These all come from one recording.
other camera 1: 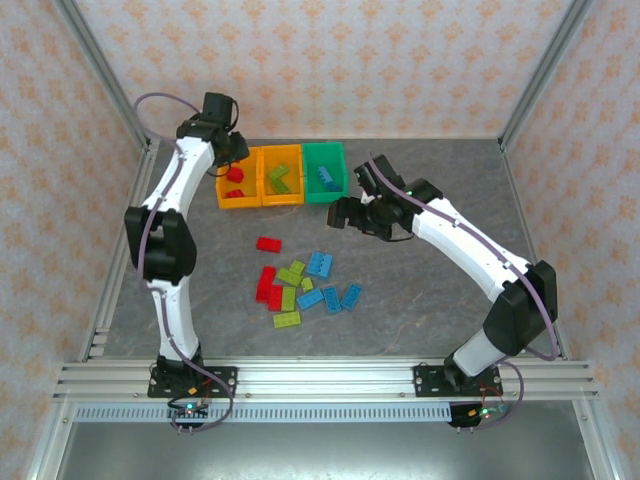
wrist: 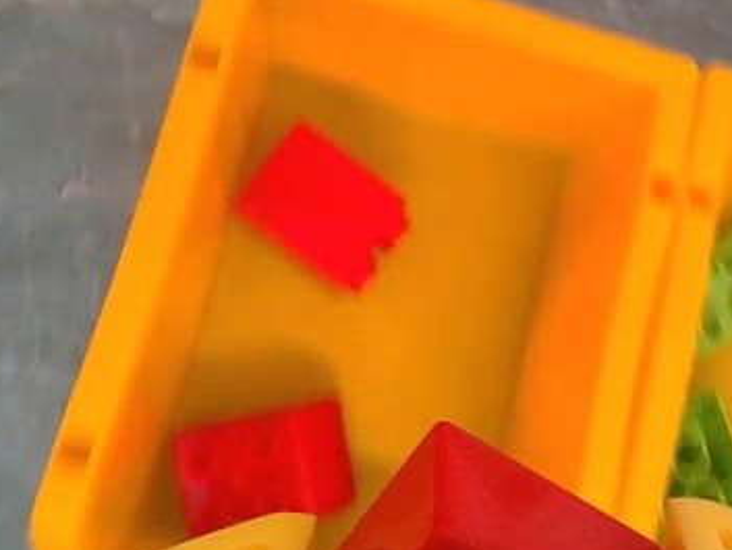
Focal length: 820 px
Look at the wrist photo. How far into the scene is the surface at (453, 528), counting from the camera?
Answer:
7.0 cm
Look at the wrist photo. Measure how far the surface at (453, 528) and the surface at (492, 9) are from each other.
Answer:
15.0 cm
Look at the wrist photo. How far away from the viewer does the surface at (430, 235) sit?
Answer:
26.2 cm
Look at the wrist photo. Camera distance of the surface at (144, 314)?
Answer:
18.0 cm
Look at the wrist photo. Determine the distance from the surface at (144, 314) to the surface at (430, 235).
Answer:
10.8 cm
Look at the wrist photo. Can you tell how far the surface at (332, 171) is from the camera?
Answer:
23.0 cm
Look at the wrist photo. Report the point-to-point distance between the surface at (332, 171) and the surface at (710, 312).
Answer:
12.9 cm
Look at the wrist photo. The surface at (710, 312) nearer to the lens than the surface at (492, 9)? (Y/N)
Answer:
N
